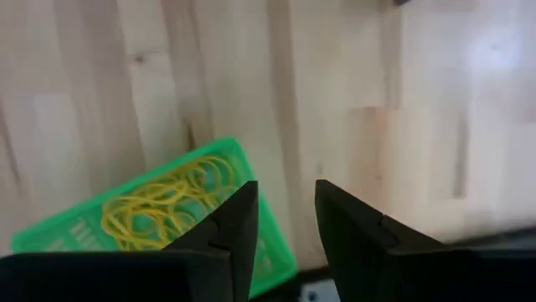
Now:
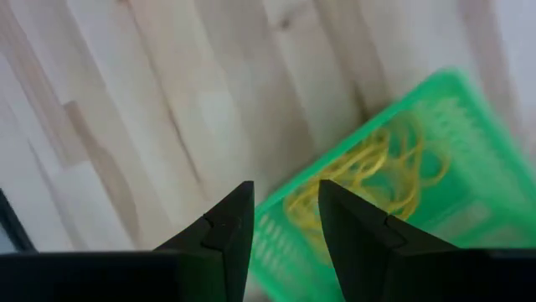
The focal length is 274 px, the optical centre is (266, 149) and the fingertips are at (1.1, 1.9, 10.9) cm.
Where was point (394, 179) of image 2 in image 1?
[203, 208]
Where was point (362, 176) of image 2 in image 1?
[175, 201]
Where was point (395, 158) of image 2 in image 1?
[207, 191]
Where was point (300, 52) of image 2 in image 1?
[147, 86]
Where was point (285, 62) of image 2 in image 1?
[132, 91]
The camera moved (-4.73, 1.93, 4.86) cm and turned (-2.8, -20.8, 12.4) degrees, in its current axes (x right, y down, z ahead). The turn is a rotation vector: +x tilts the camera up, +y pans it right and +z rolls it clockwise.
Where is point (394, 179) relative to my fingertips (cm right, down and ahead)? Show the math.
In image 1: (203, 208)
Lens distortion: small
With the camera's turn undone = (203, 208) rotated by (2.8, 20.8, -12.4) degrees = (316, 195)
Disparity in x = 316 - 394 = -78 px
Pixels from centre = 316 - 266 = 50 px
Depth = (focal length * move right - pixels from centre * move ahead) / disparity = (274 * (-4.73) - 50 * 4.86) / (-78) = (-1296.02 - 243) / (-78) = -1539.02 / (-78) = 19.7 cm
Right of the camera = (x - centre x) * depth / focal length = (394 - 266) * 19.7 / 274 = 9.2 cm
Down from the camera = (y - centre y) * depth / focal length = (179 - 149) * 19.7 / 274 = 2.2 cm
From the fingertips = (right, down, depth) - fingertips = (9.2, 2.2, 19.7) - (1.1, 1.9, 10.9) = (8.1, 0.3, 8.8) cm
Between the fingers? no
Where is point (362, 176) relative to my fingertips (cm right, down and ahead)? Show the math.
In image 1: (175, 201)
Lens distortion: small
With the camera's turn undone = (175, 201) rotated by (2.8, 20.8, -12.4) degrees = (288, 192)
Disparity in x = 288 - 362 = -74 px
Pixels from centre = 288 - 266 = 22 px
Depth = (focal length * move right - pixels from centre * move ahead) / disparity = (274 * (-4.73) - 22 * 4.86) / (-74) = (-1296.02 - 106.92) / (-74) = -1402.94 / (-74) = 19.0 cm
Right of the camera = (x - centre x) * depth / focal length = (362 - 266) * 19.0 / 274 = 6.7 cm
Down from the camera = (y - centre y) * depth / focal length = (176 - 149) * 19.0 / 274 = 1.9 cm
From the fingertips = (right, down, depth) - fingertips = (6.7, 1.9, 19.0) - (1.1, 1.9, 10.9) = (5.6, 0.0, 8.1) cm
Between the fingers? no
